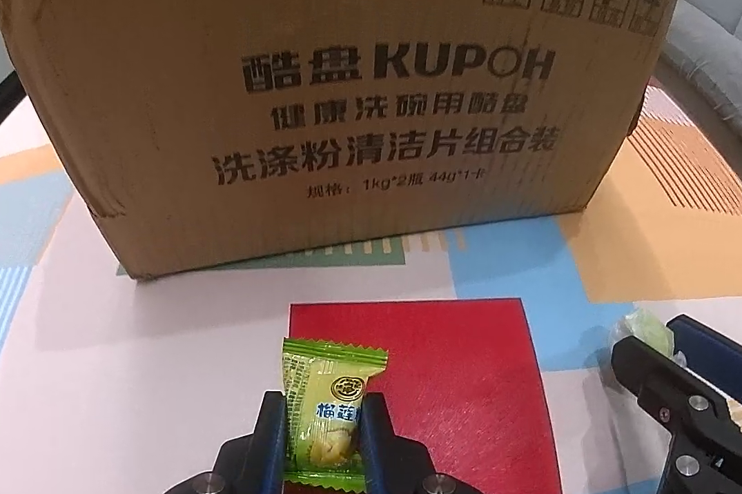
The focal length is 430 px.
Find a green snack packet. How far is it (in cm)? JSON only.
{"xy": [326, 377], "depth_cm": 11.9}
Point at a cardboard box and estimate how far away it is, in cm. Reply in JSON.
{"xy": [257, 63], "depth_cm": 10.5}
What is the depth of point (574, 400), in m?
0.14
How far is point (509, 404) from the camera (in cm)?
14.1
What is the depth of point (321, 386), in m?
0.12
